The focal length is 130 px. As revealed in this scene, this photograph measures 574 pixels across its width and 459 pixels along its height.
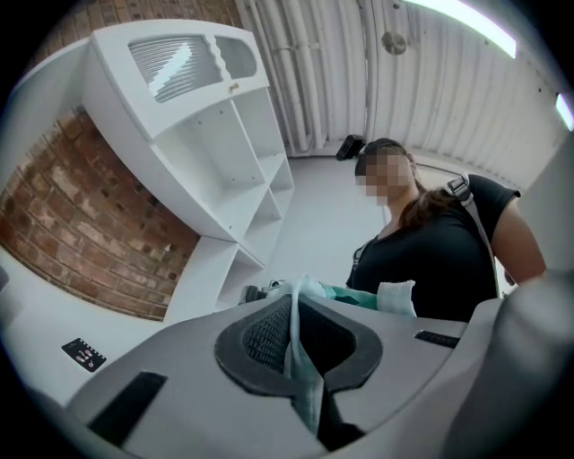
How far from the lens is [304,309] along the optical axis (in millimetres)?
94

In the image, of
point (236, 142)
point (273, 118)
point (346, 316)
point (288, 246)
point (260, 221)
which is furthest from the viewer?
point (288, 246)

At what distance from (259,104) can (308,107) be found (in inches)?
31.64

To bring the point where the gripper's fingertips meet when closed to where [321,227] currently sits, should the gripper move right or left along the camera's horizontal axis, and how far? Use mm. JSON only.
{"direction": "right", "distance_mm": 229}

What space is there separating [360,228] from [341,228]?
156 millimetres

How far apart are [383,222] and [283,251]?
82.5 cm

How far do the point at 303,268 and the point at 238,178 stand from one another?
68.9 cm

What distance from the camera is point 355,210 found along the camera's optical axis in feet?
3.572

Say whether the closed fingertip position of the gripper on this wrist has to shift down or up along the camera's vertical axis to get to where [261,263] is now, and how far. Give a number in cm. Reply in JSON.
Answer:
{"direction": "down", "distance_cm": 12.4}

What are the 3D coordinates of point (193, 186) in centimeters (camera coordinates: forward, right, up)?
(50.9, -43.2, 18.5)

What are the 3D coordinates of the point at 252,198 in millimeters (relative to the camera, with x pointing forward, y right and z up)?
(597, -177, 138)

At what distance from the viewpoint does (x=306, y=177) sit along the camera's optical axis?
1439 mm

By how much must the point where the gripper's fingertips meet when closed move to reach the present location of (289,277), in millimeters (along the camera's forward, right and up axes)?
(776, -23, -275)

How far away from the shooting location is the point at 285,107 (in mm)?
1030

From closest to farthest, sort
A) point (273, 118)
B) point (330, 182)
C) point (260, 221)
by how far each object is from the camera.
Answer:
1. point (273, 118)
2. point (260, 221)
3. point (330, 182)

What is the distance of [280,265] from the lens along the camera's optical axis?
3.091 feet

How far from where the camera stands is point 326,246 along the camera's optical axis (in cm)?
95.9

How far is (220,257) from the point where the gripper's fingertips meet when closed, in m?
0.459

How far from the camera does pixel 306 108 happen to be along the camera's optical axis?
107.1 centimetres

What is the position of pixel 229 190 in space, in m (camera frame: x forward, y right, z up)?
(0.679, -0.335, 0.207)

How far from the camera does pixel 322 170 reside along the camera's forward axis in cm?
145.8

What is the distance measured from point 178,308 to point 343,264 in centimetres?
92.1

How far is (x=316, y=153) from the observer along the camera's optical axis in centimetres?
151.6

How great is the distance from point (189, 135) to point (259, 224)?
627 millimetres

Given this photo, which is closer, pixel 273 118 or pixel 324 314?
pixel 324 314

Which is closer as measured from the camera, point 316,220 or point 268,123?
point 268,123

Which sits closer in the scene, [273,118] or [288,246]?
[273,118]
